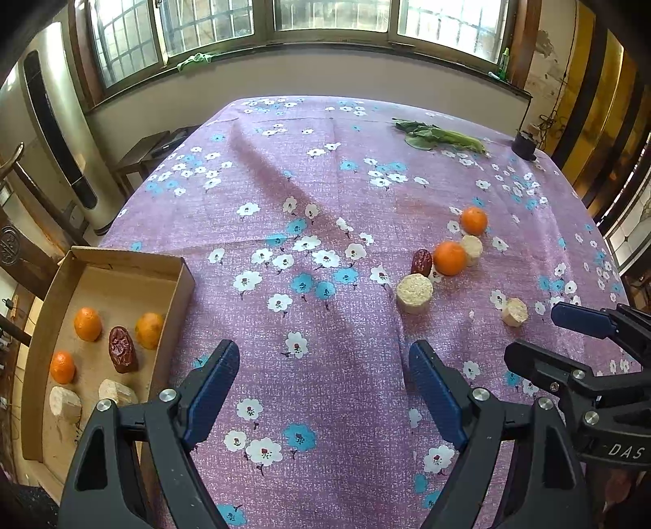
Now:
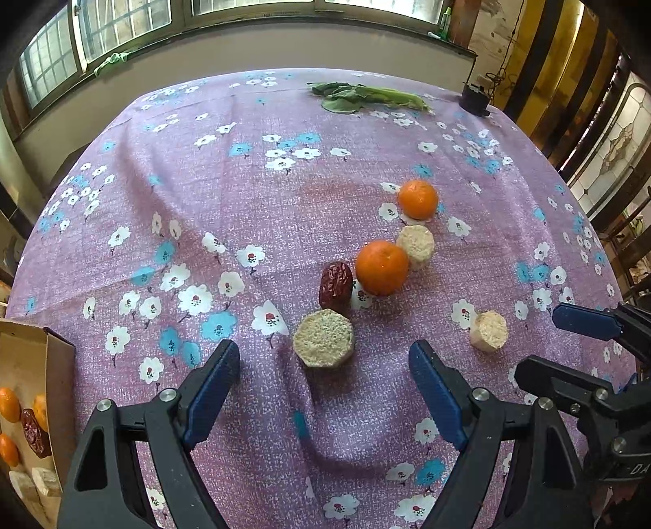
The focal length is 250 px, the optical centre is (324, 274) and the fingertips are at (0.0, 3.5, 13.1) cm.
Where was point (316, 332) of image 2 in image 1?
[411, 285]
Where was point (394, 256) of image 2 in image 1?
[459, 251]
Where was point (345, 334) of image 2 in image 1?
[429, 288]
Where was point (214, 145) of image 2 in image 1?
[325, 158]
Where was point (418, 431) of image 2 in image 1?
[465, 368]
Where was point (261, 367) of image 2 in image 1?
[379, 299]
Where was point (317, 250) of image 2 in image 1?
[408, 243]
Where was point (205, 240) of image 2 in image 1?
[338, 221]
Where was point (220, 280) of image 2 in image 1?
[347, 248]
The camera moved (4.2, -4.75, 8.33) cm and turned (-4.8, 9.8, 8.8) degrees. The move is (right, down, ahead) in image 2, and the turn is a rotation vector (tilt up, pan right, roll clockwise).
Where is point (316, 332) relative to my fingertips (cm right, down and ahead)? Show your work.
Same point in image 1: (411, 285)
Lens distortion: small
With the camera's turn undone = (411, 285) rotated by (4.8, -9.8, -8.8) degrees = (365, 254)
Shift in y = 254 − 332 = -78 px
Pixels from centre = 254 − 274 = -20 px
Depth = (focal length × move down − pixels from centre × move ahead) / shift = (250 × (-4.75) − (-20) × 8.33) / (-78) = (-1187.5 − (-166.6)) / (-78) = -1020.9 / (-78) = 13.1 cm
Right of the camera = (x − centre x) × depth / focal length = (316 − 324) × 13.1 / 250 = -0.4 cm
Down from the camera = (y − centre y) × depth / focal length = (332 − 274) × 13.1 / 250 = 3.0 cm
Offset = (right, down, depth) − fingertips = (-0.4, 3.0, 13.1) − (0.0, 3.5, 13.1) = (-0.4, -0.5, 0.0) cm
Would the fingertips close on that exact spot? yes
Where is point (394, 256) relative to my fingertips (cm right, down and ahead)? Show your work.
Same point in image 1: (459, 251)
Lens distortion: too large to triangulate
Depth ≈ 14.9 cm
Right of the camera = (x − centre x) × depth / focal length = (394 − 324) × 14.9 / 250 = 4.2 cm
Down from the camera = (y − centre y) × depth / focal length = (256 − 274) × 14.9 / 250 = -1.1 cm
Offset = (right, down, depth) − fingertips = (4.2, -1.1, 14.9) − (0.0, 3.5, 13.1) = (4.2, -4.6, 1.8) cm
Would the fingertips close on that exact spot? no
